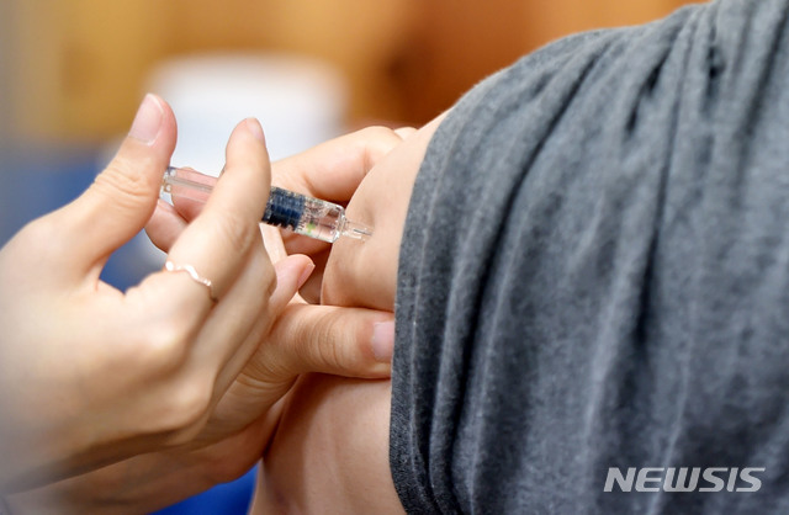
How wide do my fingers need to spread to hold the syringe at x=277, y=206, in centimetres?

1.1 cm

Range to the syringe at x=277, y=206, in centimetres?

37.8 cm

